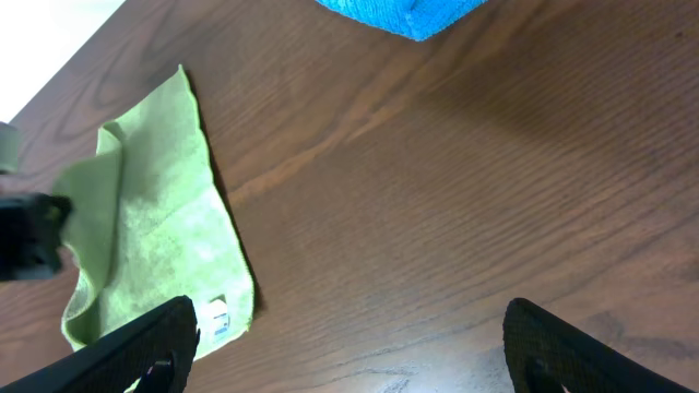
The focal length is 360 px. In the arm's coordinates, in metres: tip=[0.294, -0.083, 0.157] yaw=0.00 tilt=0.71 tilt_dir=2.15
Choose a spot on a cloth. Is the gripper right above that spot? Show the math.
Cloth: at (152, 218)
Where the gripper would land: (450, 279)
Gap right in the image ≈ -0.309 m
Gap up in the image ≈ 0.051 m
Image right, in the arm's axes = (cos(yaw), sin(yaw)) = (cos(0.00), sin(0.00)) = (1.000, 0.000)
Image up, in the arm's axes = (-sin(yaw), cos(yaw)) = (0.000, 1.000)
Move = gap right × image right + gap up × image up = -0.309 × (1.000, 0.000) + 0.051 × (0.000, 1.000) = (-0.309, 0.051) m
Goal = tip + move = (0.294, -0.083) + (-0.309, 0.051) = (-0.015, -0.032) m
Distance to move = √((-0.309)² + 0.051²) = 0.313 m
Lined up (within 0.02 m)? 0.313 ≥ 0.02, so no
